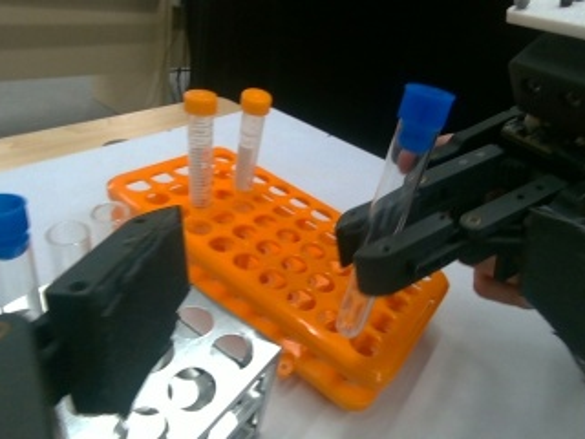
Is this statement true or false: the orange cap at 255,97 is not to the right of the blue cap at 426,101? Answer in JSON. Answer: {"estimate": "true"}
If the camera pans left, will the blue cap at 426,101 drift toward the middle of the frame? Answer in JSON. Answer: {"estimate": "no"}
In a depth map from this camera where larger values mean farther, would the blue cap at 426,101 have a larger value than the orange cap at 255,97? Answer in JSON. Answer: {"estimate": "no"}
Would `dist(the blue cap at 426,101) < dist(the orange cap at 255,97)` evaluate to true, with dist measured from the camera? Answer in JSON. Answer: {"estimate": "yes"}
